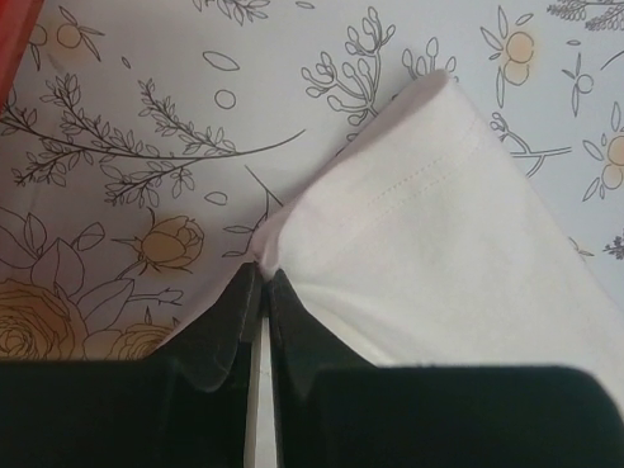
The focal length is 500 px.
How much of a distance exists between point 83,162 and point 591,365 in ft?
0.655

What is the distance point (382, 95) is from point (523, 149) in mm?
56

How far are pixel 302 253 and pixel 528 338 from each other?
0.093m

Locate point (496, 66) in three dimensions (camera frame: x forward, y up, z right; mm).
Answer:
(172, 57, 62)

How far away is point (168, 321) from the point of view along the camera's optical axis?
15.7 cm

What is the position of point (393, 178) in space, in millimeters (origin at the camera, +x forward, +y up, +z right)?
(166, 18, 27)

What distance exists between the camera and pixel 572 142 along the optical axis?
0.609 ft

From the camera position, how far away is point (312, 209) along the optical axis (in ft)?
0.526

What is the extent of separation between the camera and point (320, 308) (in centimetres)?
17.0

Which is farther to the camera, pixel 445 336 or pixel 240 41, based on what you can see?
pixel 445 336

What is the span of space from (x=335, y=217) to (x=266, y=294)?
4.8 cm

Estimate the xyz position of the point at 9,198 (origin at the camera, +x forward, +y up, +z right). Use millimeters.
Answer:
(137, 10, -88)

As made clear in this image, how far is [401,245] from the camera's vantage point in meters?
0.171

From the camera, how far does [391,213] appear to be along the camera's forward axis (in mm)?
169

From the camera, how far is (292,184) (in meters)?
0.160

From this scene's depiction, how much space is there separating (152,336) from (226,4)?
105 millimetres

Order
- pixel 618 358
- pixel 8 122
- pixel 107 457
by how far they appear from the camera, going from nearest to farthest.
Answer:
pixel 107 457 < pixel 8 122 < pixel 618 358

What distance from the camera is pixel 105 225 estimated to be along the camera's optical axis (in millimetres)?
146

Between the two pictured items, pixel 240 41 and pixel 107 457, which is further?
pixel 240 41

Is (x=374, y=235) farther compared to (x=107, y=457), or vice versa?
(x=374, y=235)

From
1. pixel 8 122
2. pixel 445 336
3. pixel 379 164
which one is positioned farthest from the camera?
pixel 445 336

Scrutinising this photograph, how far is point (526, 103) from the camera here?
17.8 centimetres

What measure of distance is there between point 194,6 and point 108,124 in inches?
1.70
